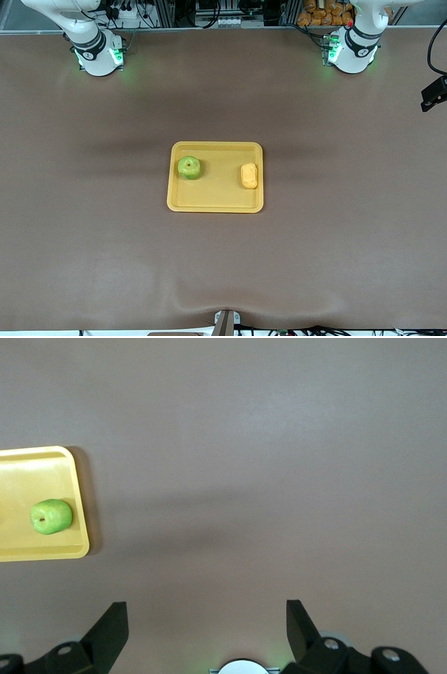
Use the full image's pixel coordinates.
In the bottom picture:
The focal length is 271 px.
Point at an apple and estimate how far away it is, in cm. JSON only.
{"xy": [50, 515], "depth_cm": 58.0}
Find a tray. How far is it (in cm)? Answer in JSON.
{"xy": [31, 474], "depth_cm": 63.0}
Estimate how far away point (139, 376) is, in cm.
57.1
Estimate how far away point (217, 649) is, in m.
0.694
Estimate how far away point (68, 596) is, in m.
0.694
